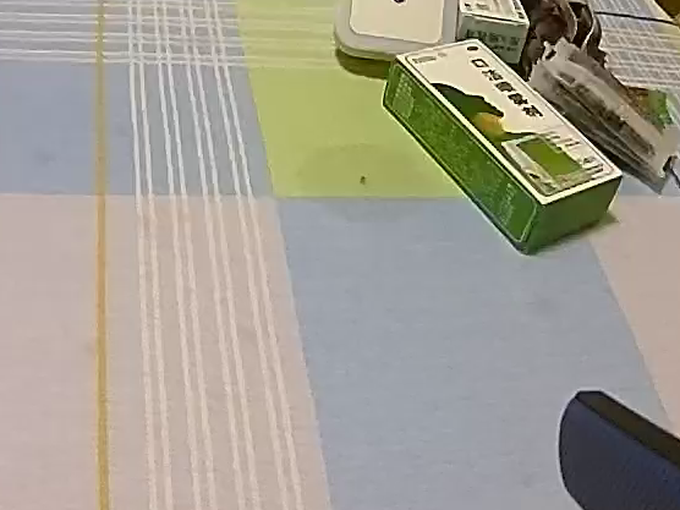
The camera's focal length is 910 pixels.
[request] hey, in this photo is the checked cloth at [163, 257] on the left or right side of the green carton at [500, 147]?
a: right
b: left
[reply] b: left
[request] Which way, up or down in the image, would the checked cloth at [163, 257] have to slide to end up at the green carton at [500, 147]?
a: down
b: up
[reply] b: up
[request] So in this shot, is the checked cloth at [163, 257] right or left of the white square case at [395, 1]?
a: right
b: left
[reply] b: left
[request] The checked cloth at [163, 257] doesn't move. Which direction in the frame, up or down, does the white square case at [395, 1] have to travel to reach it?
a: down
b: up
[reply] a: down
